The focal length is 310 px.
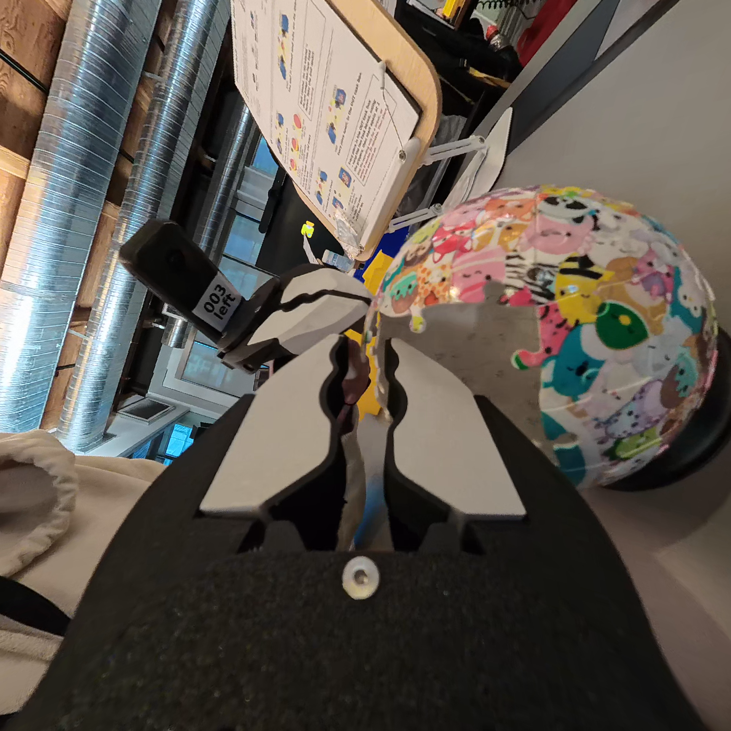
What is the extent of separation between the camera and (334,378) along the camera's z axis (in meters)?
0.100

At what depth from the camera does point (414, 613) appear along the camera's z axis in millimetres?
45

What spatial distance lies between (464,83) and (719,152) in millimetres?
1311

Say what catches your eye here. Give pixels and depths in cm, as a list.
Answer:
- ball [593,316]: 8.0 cm
- instruction board [328,118]: 45.6 cm
- black stand [696,455]: 11.5 cm

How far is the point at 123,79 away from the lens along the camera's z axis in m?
2.260

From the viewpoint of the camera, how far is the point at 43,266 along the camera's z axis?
87.80 inches

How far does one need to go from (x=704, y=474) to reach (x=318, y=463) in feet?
0.475

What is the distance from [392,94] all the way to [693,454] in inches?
17.51

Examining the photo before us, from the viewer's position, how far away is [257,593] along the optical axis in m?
0.047

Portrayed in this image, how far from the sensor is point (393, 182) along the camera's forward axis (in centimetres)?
41.8

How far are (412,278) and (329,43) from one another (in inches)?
18.29

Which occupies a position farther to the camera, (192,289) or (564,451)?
(192,289)

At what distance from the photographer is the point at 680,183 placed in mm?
164

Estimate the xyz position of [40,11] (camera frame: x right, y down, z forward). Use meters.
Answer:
(-2.333, -2.541, 2.205)

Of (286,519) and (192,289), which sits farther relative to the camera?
(192,289)

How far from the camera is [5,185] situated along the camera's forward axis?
7.767 ft

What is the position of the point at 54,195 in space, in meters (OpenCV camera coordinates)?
(-2.194, -1.201, 2.162)

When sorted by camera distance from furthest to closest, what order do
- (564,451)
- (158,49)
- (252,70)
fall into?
(158,49)
(252,70)
(564,451)
